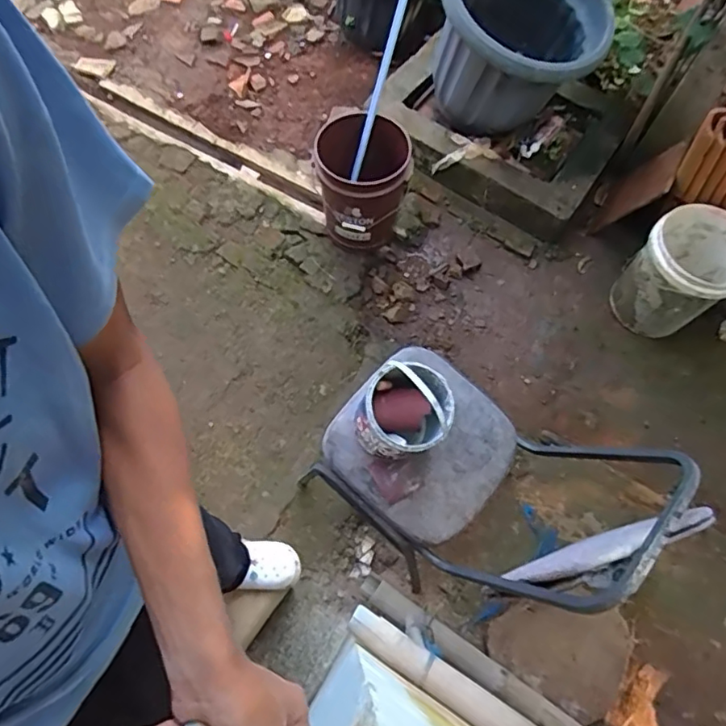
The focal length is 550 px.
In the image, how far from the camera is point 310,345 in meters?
1.850

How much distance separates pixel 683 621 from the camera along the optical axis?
1.565m

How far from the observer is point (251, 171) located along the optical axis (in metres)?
2.107

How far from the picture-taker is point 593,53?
183.4 centimetres

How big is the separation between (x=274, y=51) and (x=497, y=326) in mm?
1544

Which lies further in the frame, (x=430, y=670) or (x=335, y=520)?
(x=335, y=520)

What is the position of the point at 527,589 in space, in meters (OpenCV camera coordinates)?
(0.292, 0.400, 0.977)

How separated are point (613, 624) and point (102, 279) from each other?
161.6 cm

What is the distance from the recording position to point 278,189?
6.819 ft

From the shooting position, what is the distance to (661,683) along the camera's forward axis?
4.873 ft

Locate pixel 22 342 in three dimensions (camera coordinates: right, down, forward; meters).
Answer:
(-0.186, -0.011, 0.302)

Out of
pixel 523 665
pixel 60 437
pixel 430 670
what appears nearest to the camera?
pixel 60 437

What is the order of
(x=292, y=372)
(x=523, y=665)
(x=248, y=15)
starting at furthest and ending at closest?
(x=248, y=15) > (x=292, y=372) > (x=523, y=665)

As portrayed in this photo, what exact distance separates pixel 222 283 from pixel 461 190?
37.80 inches

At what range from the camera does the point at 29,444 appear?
331 millimetres

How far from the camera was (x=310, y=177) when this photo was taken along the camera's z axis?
82.17 inches

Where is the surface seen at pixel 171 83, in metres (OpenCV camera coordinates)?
(-0.804, -1.173, 2.318)

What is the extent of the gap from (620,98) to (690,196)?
2.310 feet

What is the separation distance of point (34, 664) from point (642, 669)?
159.5cm

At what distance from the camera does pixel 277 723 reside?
40.7cm

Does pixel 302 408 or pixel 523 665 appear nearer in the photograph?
pixel 523 665

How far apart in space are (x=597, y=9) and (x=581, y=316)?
1060mm

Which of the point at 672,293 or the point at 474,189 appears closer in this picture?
the point at 672,293
